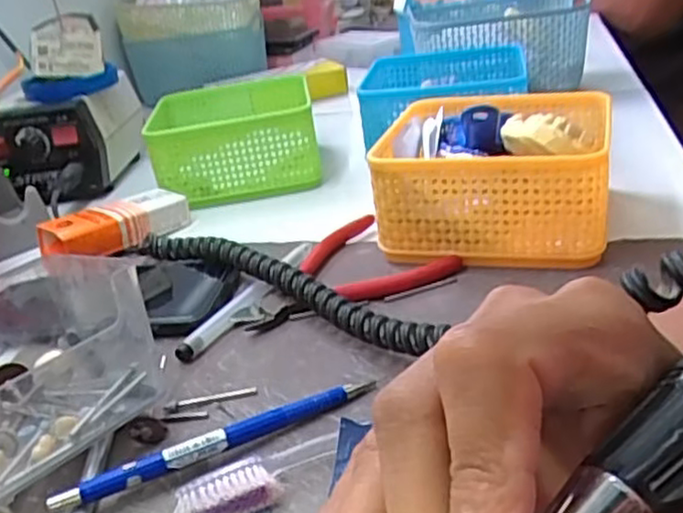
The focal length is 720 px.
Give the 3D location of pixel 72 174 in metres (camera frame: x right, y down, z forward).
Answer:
(-0.213, -0.065, 0.568)

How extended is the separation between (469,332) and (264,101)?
21.59 inches

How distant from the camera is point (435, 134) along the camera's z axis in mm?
463

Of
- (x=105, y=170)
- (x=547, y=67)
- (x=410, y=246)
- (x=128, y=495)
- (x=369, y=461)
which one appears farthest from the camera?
(x=547, y=67)

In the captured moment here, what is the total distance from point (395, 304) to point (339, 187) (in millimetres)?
207

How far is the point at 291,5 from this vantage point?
1.017m

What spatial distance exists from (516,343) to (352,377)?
0.196 metres

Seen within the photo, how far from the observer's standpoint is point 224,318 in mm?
376

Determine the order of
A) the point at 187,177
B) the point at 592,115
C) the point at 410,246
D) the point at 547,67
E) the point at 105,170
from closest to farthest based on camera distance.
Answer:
the point at 410,246 → the point at 592,115 → the point at 187,177 → the point at 105,170 → the point at 547,67

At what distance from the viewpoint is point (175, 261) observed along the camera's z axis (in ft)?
1.476

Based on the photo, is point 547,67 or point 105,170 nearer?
point 105,170

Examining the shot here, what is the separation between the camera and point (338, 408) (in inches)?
12.03

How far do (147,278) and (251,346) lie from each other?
132 millimetres

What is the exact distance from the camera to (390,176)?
0.393 meters

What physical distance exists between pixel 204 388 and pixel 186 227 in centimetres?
21.1

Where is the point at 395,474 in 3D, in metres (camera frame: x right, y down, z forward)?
(0.011, 0.044, 0.144)

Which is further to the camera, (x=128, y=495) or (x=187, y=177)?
(x=187, y=177)

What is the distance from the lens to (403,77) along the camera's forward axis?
0.633 metres

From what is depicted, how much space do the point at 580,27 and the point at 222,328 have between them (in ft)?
1.454

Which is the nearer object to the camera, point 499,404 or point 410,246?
point 499,404

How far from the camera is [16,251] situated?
513 millimetres

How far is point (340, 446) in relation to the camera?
0.905 feet

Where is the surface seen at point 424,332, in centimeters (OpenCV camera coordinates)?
(3.5, 3.3, 30.5)
